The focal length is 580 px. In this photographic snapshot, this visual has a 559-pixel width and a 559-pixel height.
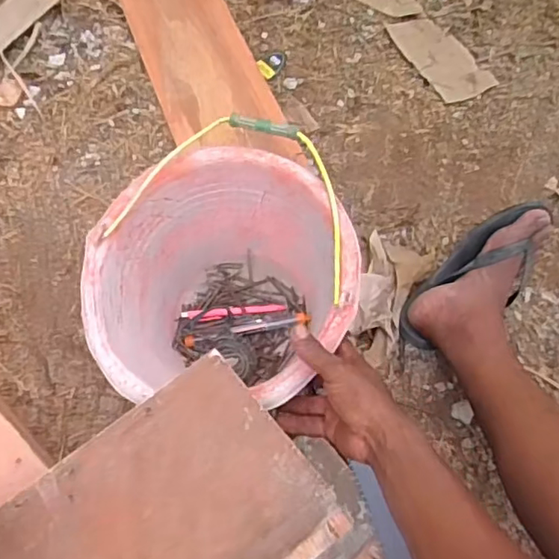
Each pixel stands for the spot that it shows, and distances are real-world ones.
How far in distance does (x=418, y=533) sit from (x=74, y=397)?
1.629ft

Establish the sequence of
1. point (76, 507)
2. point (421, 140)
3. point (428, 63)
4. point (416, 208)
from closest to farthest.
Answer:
1. point (76, 507)
2. point (416, 208)
3. point (421, 140)
4. point (428, 63)

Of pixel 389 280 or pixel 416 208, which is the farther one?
pixel 416 208

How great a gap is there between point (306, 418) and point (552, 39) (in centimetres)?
106.5

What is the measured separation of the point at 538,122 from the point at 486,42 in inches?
9.51

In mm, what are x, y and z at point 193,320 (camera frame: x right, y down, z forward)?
(-114, 54, 770)

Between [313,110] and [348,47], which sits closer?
[313,110]

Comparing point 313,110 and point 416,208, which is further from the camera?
point 313,110

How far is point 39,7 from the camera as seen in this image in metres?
1.08

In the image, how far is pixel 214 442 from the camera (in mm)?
529

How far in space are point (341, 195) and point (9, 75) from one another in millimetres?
629

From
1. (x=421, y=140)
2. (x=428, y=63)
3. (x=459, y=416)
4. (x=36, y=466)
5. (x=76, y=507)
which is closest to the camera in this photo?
(x=76, y=507)

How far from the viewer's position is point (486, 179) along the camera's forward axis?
100.3 cm

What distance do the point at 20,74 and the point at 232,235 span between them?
55.4cm

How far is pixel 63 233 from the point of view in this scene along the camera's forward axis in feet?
2.93

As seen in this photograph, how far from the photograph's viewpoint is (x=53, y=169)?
0.95m

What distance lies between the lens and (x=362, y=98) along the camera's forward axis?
1.07m

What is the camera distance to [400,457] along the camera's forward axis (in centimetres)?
47.0

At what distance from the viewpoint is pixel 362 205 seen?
3.092ft

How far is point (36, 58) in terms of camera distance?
107.0cm

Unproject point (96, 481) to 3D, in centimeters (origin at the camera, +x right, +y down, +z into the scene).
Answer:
(-16.4, 18.1, 51.8)

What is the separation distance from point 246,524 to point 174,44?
887mm

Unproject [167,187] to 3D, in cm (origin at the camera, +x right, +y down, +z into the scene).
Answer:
(-13.0, -10.6, 66.9)
